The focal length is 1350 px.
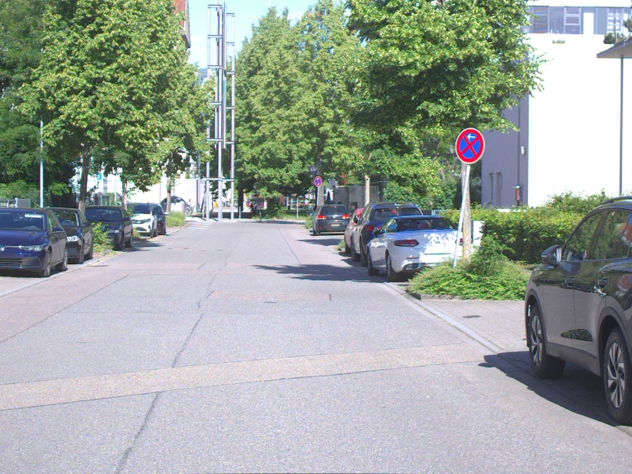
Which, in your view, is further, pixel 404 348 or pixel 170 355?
pixel 404 348

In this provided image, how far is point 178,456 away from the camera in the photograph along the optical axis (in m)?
8.46

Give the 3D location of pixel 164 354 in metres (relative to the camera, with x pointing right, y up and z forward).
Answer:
(-1.60, -1.23, 14.24)

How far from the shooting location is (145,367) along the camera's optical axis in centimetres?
1305

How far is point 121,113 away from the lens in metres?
37.9

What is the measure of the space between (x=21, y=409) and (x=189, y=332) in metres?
6.38

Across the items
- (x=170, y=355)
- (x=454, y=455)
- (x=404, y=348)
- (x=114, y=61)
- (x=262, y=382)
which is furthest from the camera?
(x=114, y=61)

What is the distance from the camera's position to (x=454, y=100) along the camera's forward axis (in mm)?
23825

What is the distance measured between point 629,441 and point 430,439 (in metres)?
1.41

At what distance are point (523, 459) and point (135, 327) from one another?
9568 mm

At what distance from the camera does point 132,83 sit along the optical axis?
39.5m

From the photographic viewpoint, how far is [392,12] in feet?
77.7

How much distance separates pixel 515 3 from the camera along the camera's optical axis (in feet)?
78.8

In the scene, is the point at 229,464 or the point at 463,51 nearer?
the point at 229,464

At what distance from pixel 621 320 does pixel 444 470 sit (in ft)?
7.70

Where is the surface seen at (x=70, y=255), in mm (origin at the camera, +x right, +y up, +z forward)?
(-5496, -412, 30251)

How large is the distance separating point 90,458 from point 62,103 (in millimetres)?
31000

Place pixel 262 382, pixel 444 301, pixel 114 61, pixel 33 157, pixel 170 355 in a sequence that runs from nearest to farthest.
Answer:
pixel 262 382 < pixel 170 355 < pixel 444 301 < pixel 114 61 < pixel 33 157

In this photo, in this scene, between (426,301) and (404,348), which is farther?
(426,301)

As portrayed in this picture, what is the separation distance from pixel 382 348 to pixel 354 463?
6891 millimetres

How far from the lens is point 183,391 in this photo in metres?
11.3

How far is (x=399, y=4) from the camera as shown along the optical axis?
2384 cm

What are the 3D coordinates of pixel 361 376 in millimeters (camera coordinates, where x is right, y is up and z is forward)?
(422, -1288, 12590)
